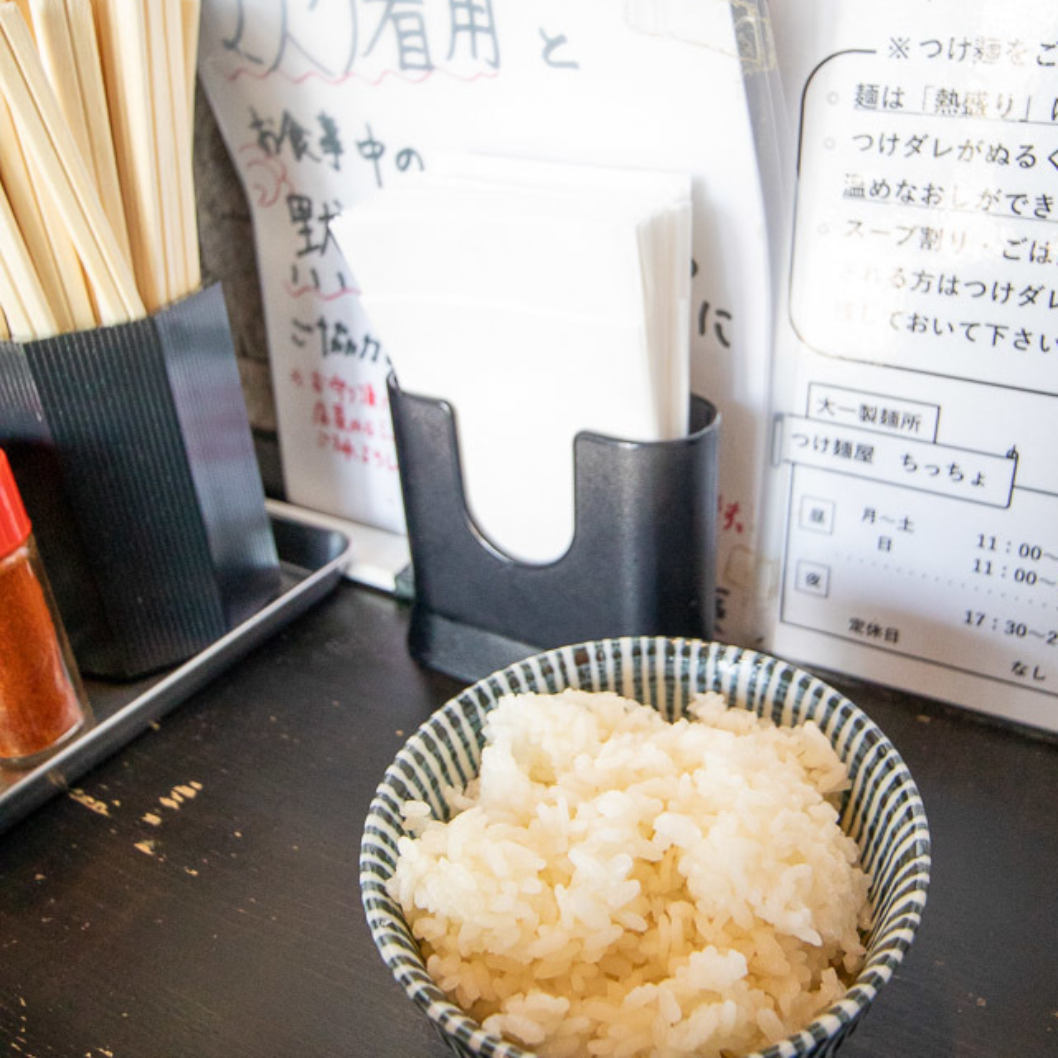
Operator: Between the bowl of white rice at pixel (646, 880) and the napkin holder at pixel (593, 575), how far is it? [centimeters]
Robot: roughly 10.3 cm
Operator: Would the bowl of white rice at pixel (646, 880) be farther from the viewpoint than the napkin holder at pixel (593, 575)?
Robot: no
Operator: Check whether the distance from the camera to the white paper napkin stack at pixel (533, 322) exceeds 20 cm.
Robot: yes
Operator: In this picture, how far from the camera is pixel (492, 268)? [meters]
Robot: roughly 0.343 m
